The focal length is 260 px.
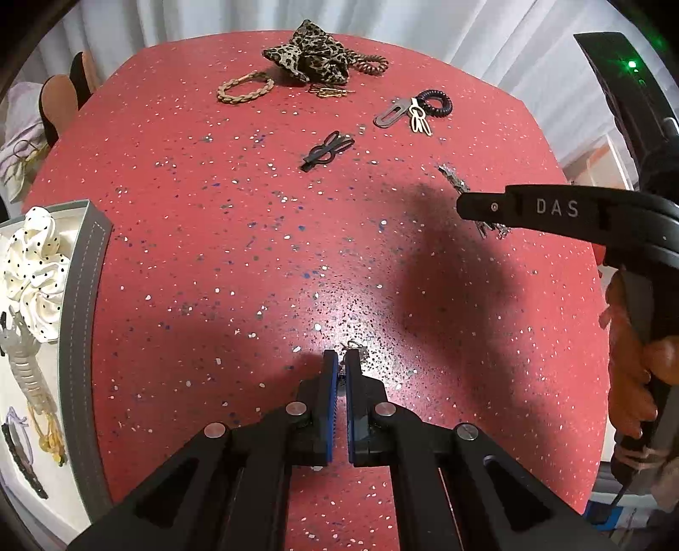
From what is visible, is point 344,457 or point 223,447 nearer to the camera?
point 223,447

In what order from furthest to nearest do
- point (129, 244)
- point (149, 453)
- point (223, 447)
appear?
point (129, 244)
point (149, 453)
point (223, 447)

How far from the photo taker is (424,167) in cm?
20.5

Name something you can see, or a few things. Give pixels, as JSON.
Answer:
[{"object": "chain", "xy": [341, 386]}]

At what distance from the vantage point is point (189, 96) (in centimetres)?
18.3

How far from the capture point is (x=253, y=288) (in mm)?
151

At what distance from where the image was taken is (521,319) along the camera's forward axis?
0.610 feet

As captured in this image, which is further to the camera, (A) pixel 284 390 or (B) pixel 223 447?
(A) pixel 284 390

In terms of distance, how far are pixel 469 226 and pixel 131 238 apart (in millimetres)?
264

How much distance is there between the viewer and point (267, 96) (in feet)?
0.647

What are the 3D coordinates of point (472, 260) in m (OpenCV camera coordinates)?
(0.103, -0.024, 0.189)

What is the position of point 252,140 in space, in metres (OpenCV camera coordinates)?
(-0.073, -0.123, 0.179)

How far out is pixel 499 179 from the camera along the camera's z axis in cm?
22.8

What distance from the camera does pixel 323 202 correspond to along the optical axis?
6.89 inches

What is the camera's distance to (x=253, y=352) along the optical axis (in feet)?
0.464

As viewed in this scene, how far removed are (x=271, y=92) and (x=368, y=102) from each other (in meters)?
0.100

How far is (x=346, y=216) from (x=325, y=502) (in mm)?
191

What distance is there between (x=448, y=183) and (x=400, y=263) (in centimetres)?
10.0
